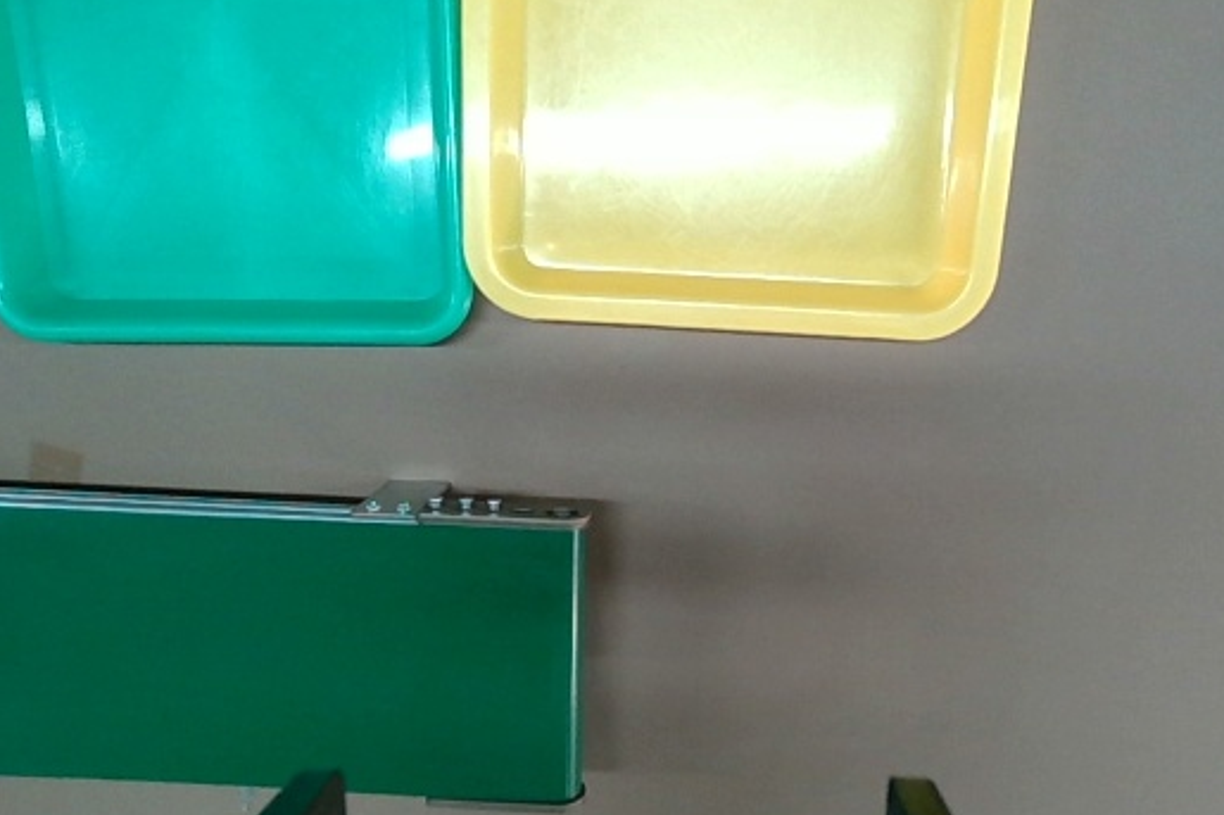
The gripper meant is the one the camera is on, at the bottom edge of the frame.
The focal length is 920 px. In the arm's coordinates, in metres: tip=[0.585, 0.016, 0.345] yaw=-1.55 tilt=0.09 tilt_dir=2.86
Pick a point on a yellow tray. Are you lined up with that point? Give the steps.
Yellow tray: at (740, 103)
Where the gripper would land: (676, 445)
Error right in the image ≈ 0.034 m
Error up in the image ≈ 0.176 m
Image right, in the arm's axes = (cos(yaw), sin(yaw)) = (cos(-1.55), sin(-1.55)) = (0.021, -1.000)
Image up, in the arm's axes = (-sin(yaw), cos(yaw)) = (1.000, 0.021)
Move = error right * image right + error up * image up = 0.034 * (0.021, -1.000) + 0.176 * (1.000, 0.021) = (0.177, -0.030) m
Target = tip + move = (0.585, 0.016) + (0.177, -0.030) = (0.762, -0.014) m
Length of the move = sqrt(0.177^2 + (-0.030)^2) = 0.180 m
Lined up (within 0.02 m)? 0.180 >= 0.02, so no
